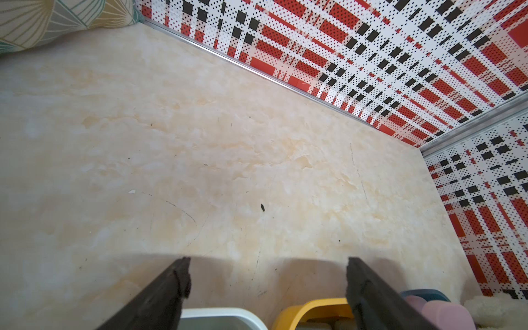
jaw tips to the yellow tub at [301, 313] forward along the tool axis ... 4.7 centimeters.
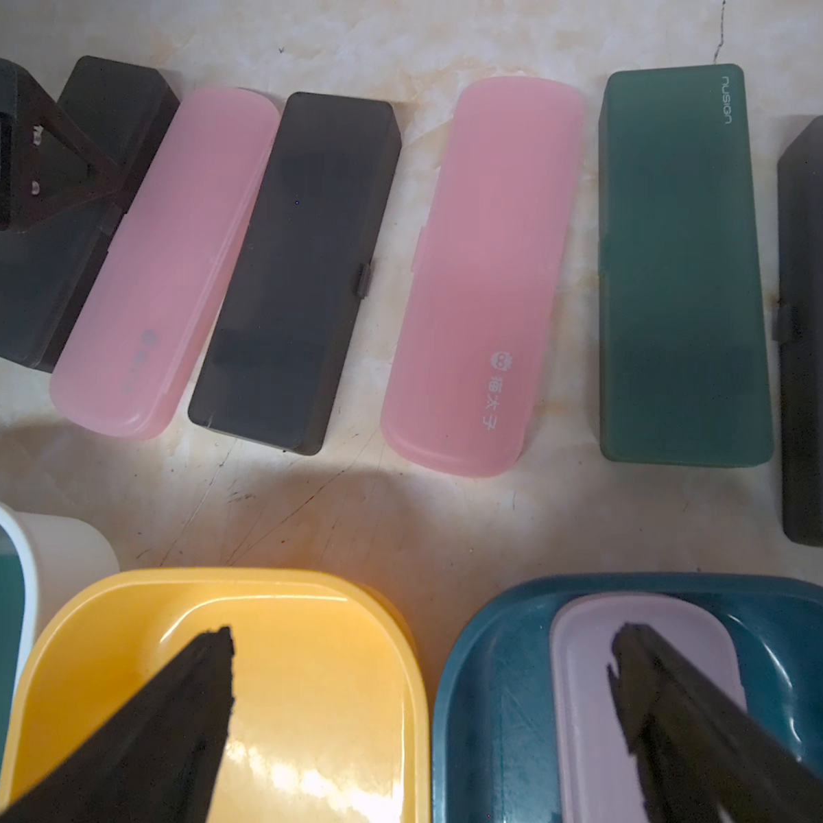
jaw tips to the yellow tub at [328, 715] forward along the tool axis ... 7.7 centimeters.
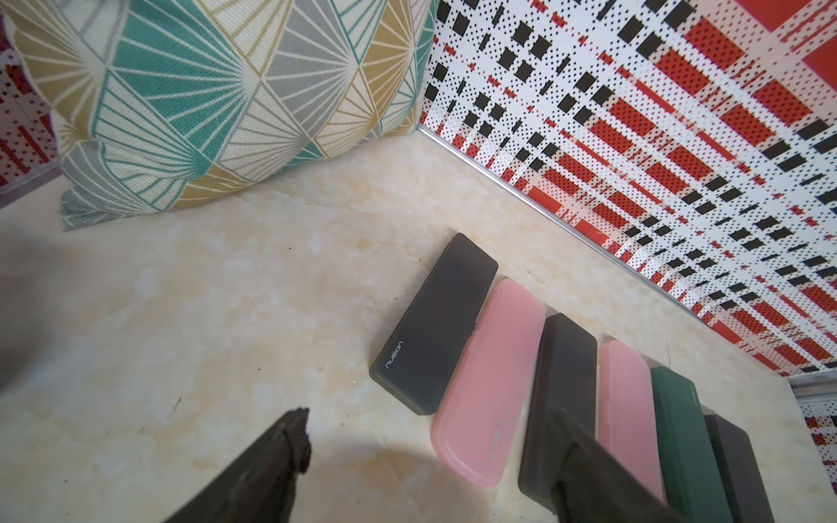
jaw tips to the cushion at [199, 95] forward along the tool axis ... 15.7 centimeters.
